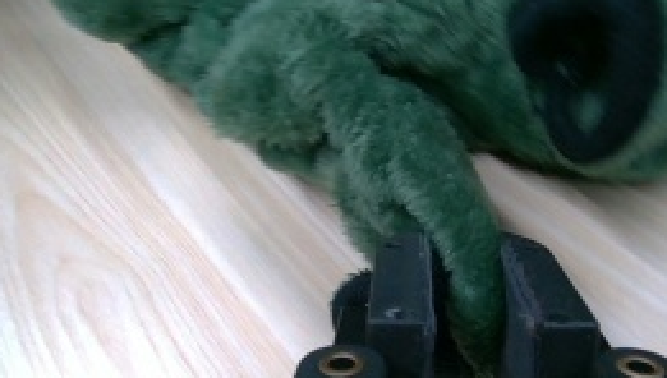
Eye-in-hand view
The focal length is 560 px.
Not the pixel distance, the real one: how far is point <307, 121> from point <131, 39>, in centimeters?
Approximately 8.6 centimeters.
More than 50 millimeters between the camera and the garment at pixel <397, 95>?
Yes.
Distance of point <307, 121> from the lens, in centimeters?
Approximately 14.1 centimeters.
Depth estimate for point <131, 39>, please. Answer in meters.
Approximately 0.194 meters.
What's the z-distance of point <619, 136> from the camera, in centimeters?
Approximately 12.2 centimeters.
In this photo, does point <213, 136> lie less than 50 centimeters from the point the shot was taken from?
Yes.
